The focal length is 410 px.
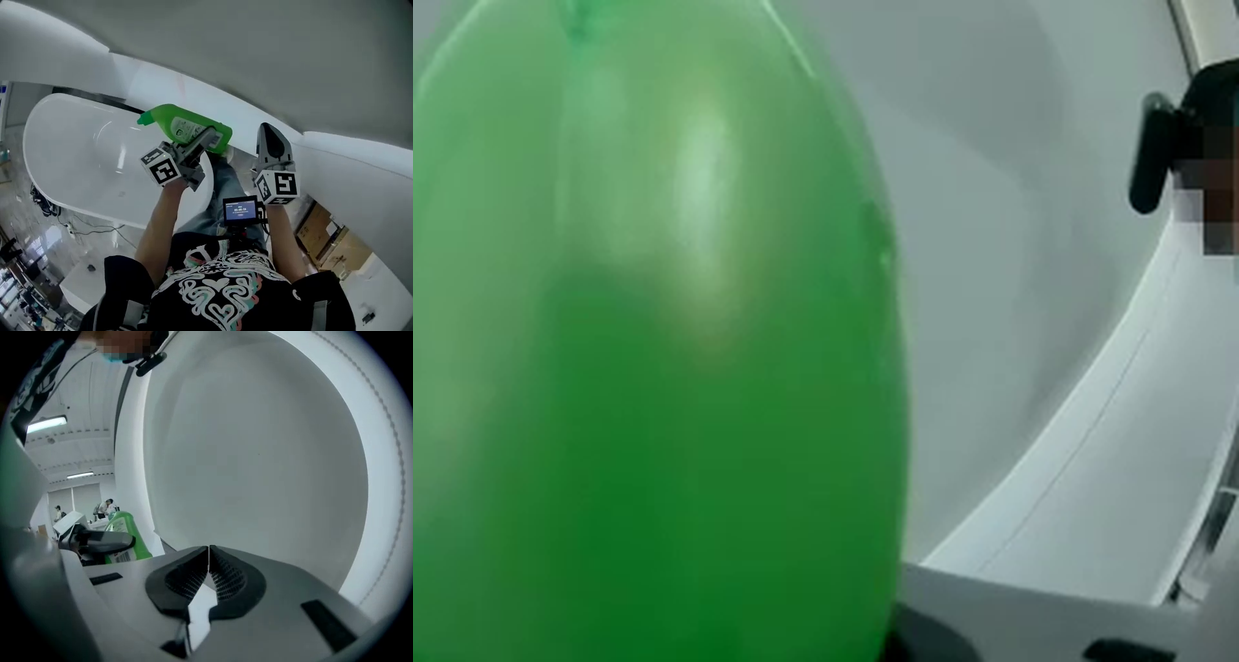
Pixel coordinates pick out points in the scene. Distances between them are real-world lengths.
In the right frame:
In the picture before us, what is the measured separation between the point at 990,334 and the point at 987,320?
1.5cm

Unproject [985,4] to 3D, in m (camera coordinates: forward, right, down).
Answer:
(0.375, 0.184, -0.314)

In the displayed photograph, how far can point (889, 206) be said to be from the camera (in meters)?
0.317

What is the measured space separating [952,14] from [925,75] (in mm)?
85

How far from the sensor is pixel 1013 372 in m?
0.467

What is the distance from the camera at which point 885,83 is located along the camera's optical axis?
0.304 meters

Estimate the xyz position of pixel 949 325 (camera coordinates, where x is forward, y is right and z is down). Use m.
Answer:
(0.386, 0.109, -0.005)

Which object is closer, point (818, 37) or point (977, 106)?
point (818, 37)

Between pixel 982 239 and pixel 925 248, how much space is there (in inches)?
3.24

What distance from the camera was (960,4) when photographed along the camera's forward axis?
13.82 inches

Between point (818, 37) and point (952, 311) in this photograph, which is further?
point (952, 311)

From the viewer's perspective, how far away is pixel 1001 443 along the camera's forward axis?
1.520ft

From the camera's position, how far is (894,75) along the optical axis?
0.309 meters

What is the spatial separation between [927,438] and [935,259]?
0.510ft

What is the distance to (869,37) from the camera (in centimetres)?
29.0

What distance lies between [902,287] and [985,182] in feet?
0.482

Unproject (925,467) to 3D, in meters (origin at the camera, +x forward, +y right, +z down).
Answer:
(0.394, 0.095, 0.124)

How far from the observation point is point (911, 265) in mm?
344

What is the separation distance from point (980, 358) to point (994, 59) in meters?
0.287

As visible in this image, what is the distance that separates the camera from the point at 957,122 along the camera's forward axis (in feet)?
1.181
